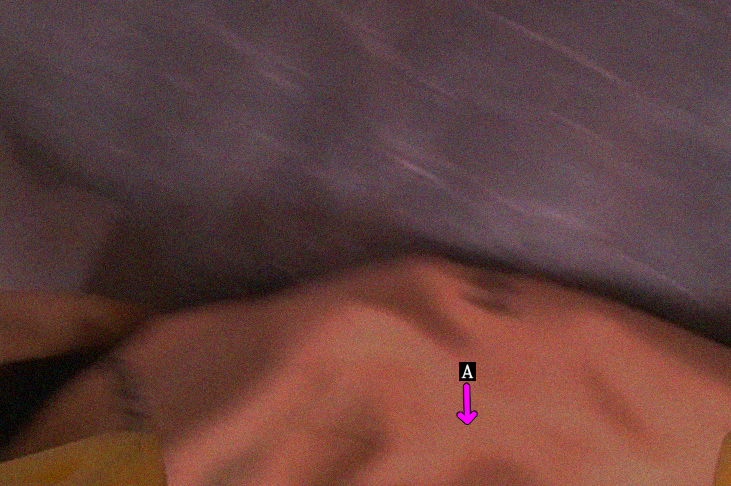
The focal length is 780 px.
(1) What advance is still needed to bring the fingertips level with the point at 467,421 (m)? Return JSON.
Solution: {"answer_m": 0.042}
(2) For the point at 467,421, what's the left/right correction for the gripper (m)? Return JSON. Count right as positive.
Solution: {"right_m": 0.006}
